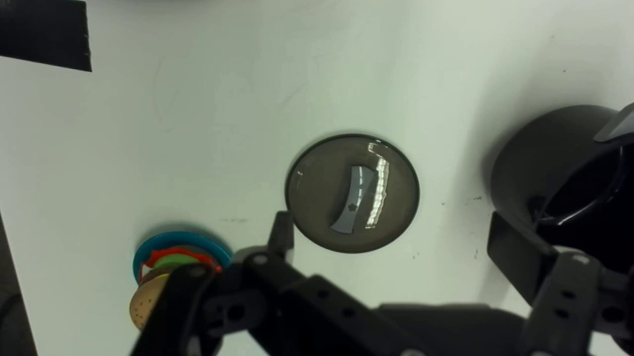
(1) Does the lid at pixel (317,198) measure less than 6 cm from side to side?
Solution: No
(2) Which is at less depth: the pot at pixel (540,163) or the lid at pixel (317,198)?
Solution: I'd say the pot.
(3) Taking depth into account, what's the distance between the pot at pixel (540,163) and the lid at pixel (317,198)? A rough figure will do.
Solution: Estimated: 17 cm.
